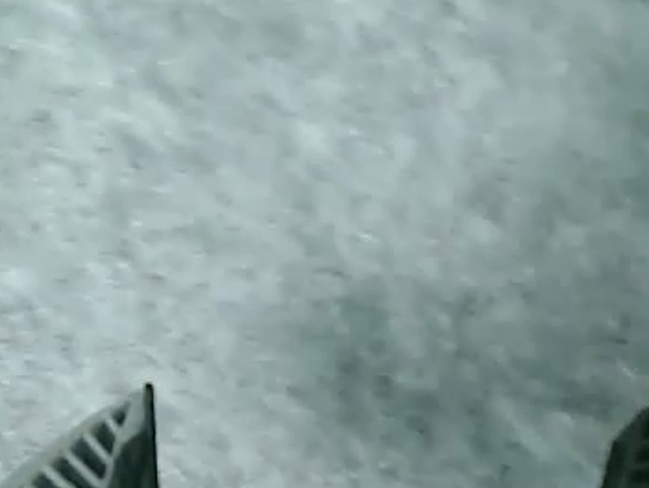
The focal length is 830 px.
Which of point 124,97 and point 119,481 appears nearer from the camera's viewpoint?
point 119,481

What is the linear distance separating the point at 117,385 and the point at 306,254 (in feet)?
0.162

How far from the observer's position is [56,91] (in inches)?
6.60

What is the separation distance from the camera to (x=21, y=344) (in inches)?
6.80

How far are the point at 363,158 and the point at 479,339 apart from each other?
1.77 inches

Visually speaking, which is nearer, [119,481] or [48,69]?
[119,481]

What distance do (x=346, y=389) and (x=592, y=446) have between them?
0.054 meters

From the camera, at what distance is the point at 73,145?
0.169m

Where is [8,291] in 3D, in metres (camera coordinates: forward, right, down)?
(0.171, -0.067, 0.010)

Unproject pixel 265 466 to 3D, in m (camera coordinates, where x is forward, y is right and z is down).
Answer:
(0.178, -0.013, 0.049)

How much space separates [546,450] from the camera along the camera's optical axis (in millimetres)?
181

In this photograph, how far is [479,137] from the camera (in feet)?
0.569

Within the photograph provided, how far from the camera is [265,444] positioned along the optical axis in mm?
178

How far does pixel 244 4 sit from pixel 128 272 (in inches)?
2.30

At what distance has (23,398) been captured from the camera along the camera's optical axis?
174 mm

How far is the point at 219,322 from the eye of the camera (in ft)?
0.572

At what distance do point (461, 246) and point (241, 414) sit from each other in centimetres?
5.8

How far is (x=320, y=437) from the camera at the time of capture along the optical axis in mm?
178

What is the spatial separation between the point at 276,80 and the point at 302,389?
64 mm

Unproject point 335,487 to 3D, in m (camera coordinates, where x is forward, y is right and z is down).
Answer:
(0.179, 0.003, 0.053)
